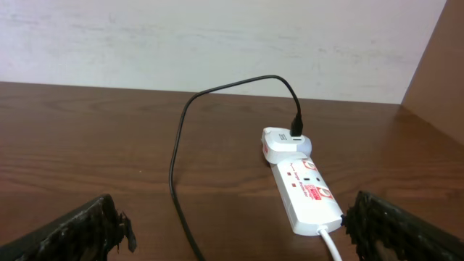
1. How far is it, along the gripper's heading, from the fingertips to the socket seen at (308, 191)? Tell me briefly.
Approx. 0.170 m.
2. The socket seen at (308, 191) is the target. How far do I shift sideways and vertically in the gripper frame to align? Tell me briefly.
You'd move 0.100 m right and 0.127 m down.
